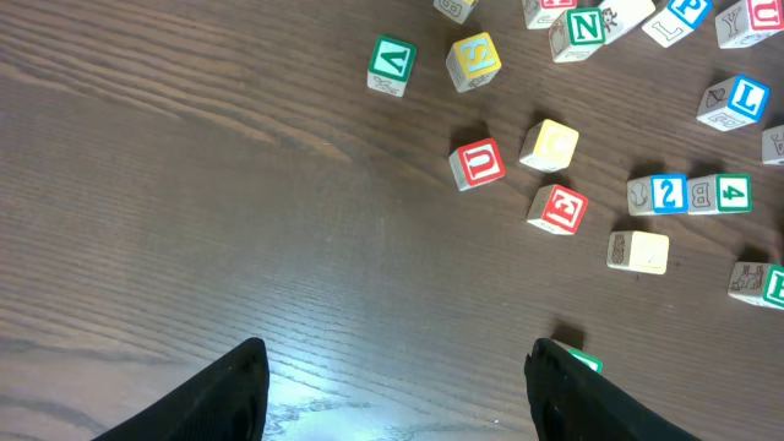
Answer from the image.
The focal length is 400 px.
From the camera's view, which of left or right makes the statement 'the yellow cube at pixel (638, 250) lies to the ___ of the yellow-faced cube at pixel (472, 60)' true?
right
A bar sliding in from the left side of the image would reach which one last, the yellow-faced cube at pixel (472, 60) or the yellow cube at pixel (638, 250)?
the yellow cube
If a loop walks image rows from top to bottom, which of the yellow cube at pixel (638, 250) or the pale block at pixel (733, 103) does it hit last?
the yellow cube
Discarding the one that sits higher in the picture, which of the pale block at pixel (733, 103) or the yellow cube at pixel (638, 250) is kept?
the yellow cube
